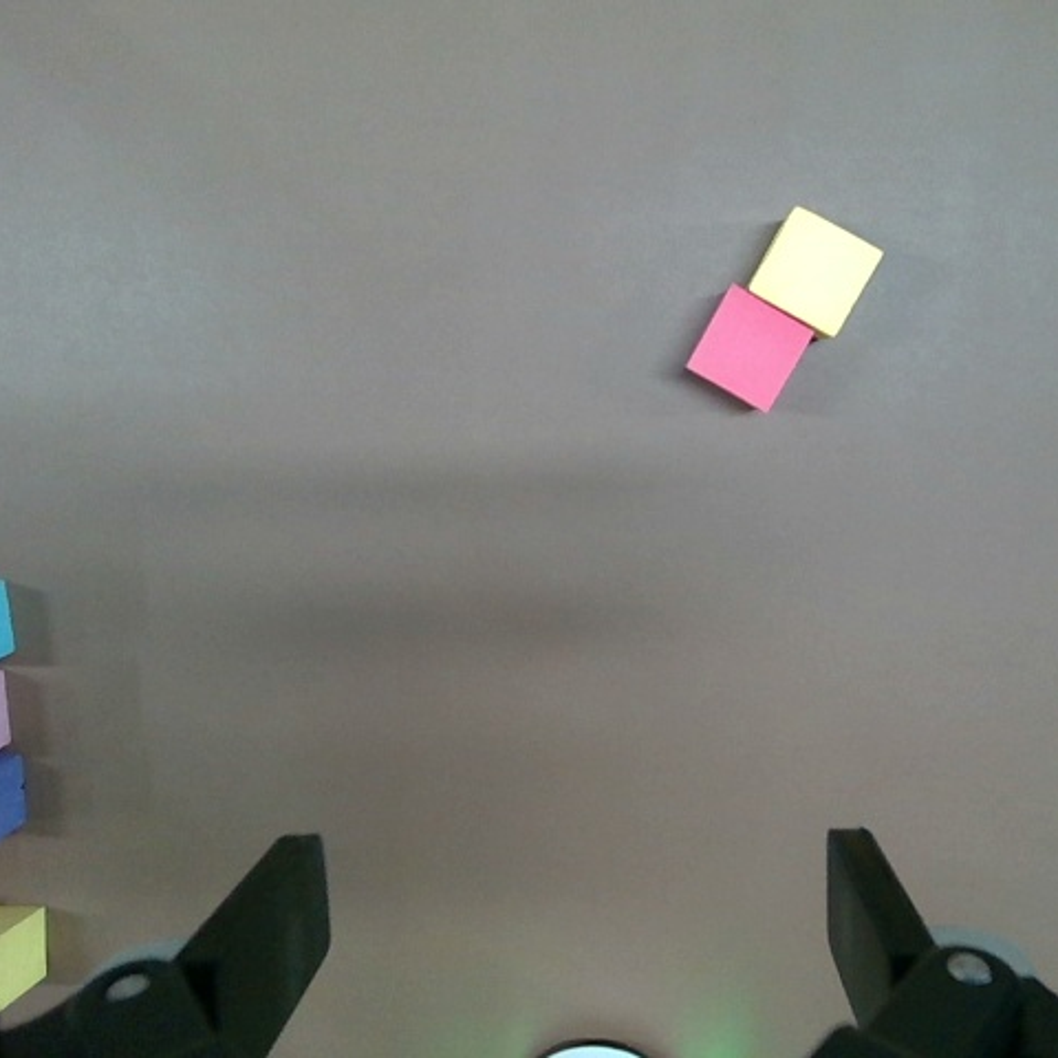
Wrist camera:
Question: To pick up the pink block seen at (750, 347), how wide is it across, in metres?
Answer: It measures about 0.060 metres.

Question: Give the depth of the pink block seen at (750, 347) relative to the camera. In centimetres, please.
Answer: Approximately 53.7 centimetres.

